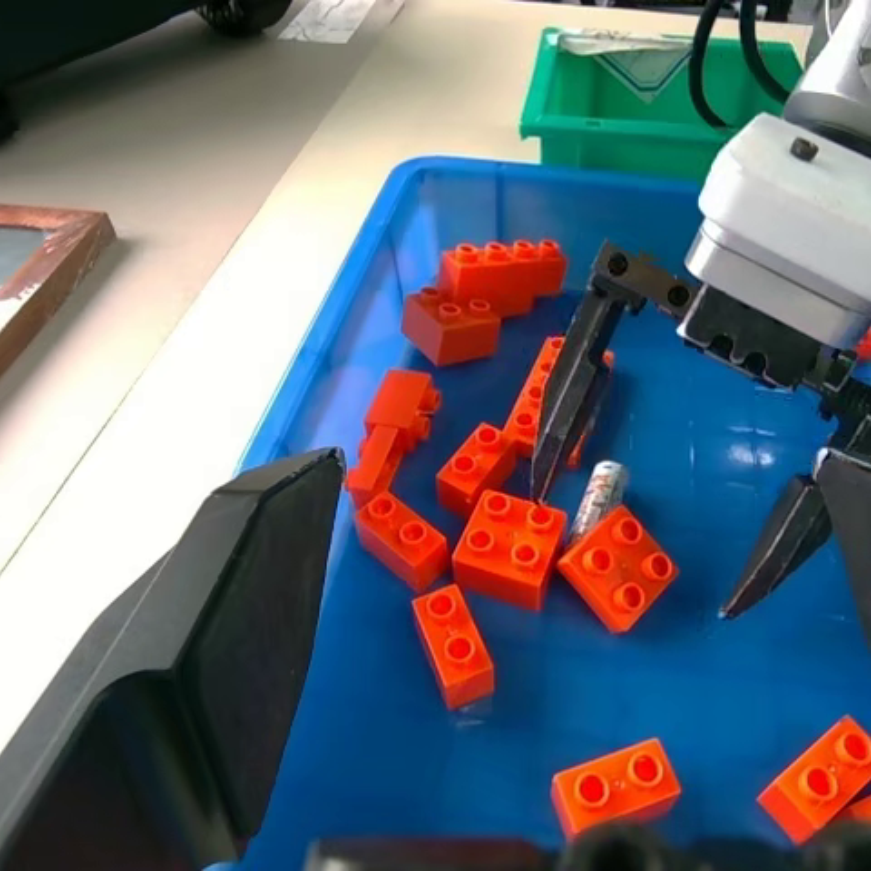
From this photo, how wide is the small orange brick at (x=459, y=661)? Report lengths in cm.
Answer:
About 1.5 centimeters.
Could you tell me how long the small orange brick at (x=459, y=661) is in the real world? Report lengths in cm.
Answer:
About 3.1 centimeters.
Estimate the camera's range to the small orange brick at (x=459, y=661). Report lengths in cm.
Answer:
About 18.6 centimeters.
